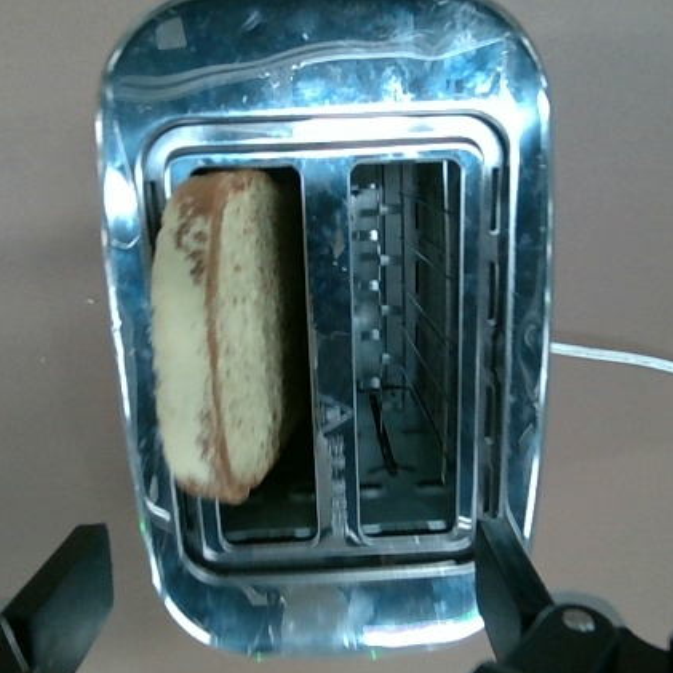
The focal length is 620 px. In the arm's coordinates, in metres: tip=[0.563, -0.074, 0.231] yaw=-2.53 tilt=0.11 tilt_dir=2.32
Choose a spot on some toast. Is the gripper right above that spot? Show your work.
Toast: at (227, 330)
Going straight down, the gripper lands at: (301, 419)
Error right in the picture: about -0.019 m
Error up in the picture: about 0.049 m
Picture right, in the arm's axes = (cos(yaw), sin(yaw)) = (cos(-2.53), sin(-2.53)) = (-0.819, -0.574)
Picture up, in the arm's axes = (-sin(yaw), cos(yaw)) = (0.574, -0.819)
Move = error right * picture right + error up * picture up = -0.019 * (-0.819, -0.574) + 0.049 * (0.574, -0.819) = (0.044, -0.029) m
Target = tip + move = (0.563, -0.074) + (0.044, -0.029) = (0.607, -0.103) m
Length of the move = sqrt(0.044^2 + (-0.029)^2) = 0.053 m
Lined up (within 0.02 m)? 0.053 >= 0.02, so no
